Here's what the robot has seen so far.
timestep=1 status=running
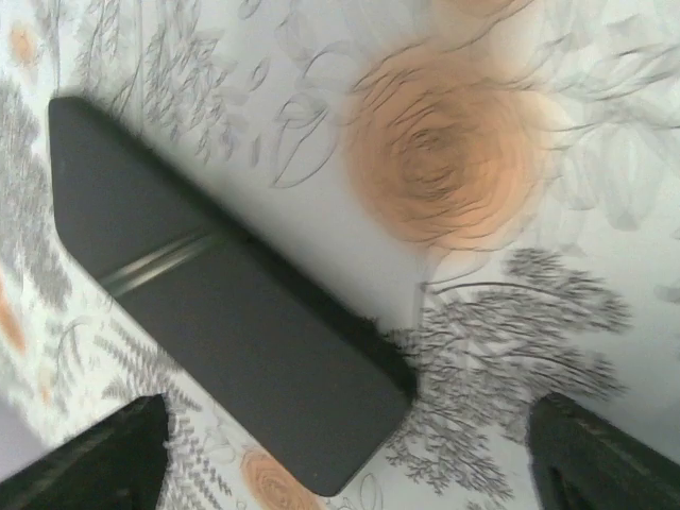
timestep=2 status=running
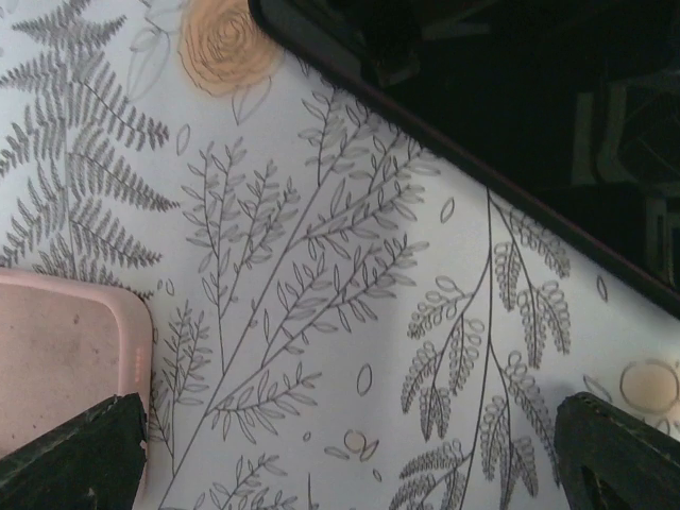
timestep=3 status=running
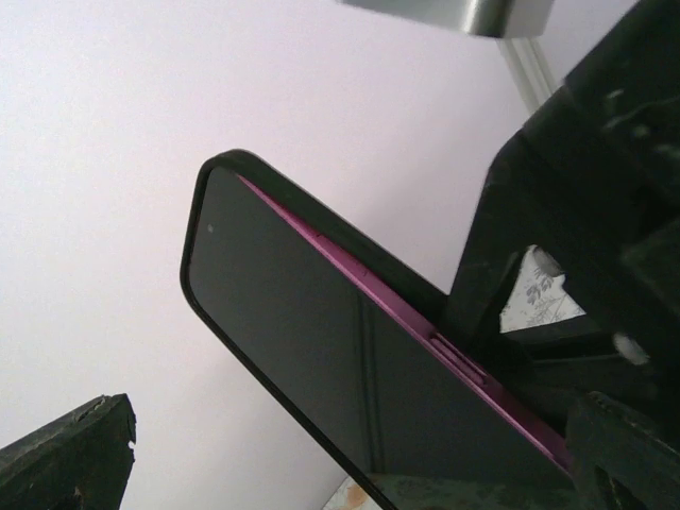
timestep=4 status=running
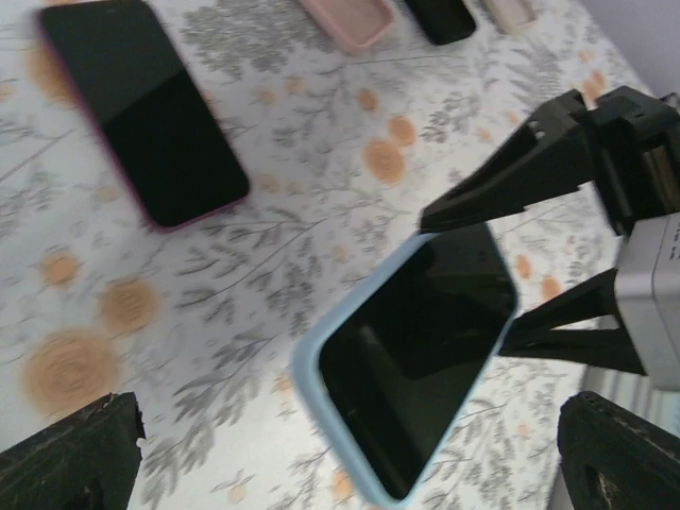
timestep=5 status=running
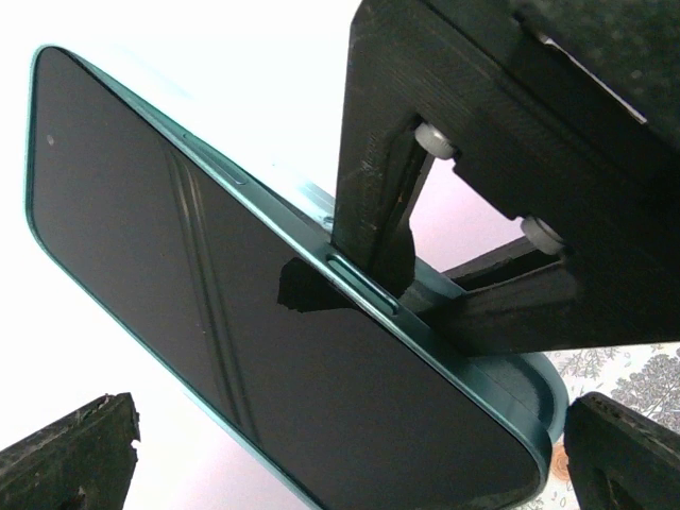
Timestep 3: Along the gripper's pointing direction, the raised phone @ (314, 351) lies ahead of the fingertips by 4.7 centimetres.
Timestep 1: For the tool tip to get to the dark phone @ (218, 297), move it 3.9 centimetres left, 0.1 centimetres up and 4.7 centimetres forward.
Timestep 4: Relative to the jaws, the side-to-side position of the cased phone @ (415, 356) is 2.8 centimetres right.
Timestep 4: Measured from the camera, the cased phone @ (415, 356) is 19.1 centimetres away.
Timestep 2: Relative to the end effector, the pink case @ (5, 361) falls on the left.
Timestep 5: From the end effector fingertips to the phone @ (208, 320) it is 4.9 centimetres.
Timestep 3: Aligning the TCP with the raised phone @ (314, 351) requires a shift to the left.
